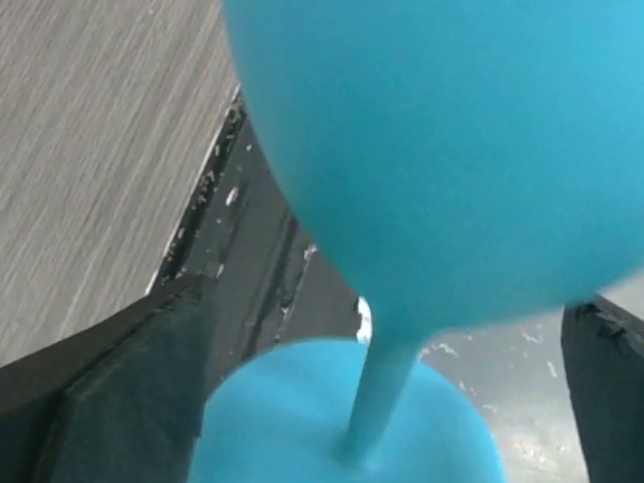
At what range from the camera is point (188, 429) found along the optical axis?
138 mm

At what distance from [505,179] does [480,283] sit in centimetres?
1.7

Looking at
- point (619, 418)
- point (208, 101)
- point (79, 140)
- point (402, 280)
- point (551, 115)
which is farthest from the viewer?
point (208, 101)

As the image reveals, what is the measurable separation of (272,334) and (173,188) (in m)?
0.091

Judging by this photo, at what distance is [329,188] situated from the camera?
0.247ft

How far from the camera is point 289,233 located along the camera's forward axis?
371 mm

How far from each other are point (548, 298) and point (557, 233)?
0.60 inches

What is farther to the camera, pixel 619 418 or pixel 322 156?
pixel 619 418

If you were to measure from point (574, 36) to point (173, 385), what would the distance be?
0.098 metres

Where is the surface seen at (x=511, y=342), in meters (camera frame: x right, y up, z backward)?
(0.116, -0.061, -0.401)

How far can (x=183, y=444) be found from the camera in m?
0.135

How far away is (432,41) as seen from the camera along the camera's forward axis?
2.27 inches

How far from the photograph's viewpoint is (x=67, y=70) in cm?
35.0

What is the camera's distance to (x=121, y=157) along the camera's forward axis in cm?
35.2

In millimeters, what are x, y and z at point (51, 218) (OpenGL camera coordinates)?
(-128, 12, -338)

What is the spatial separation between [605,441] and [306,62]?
8.8 centimetres

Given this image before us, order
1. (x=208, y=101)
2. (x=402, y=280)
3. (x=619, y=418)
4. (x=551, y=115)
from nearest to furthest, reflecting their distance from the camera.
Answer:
1. (x=551, y=115)
2. (x=402, y=280)
3. (x=619, y=418)
4. (x=208, y=101)

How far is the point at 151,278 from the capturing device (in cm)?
34.7

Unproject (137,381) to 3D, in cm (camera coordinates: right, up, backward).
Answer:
(-2.8, -2.2, -11.0)

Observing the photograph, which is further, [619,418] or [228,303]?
[228,303]

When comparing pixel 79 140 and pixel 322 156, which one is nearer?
pixel 322 156

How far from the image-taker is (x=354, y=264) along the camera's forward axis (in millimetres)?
83

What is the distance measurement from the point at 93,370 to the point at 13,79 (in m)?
0.290
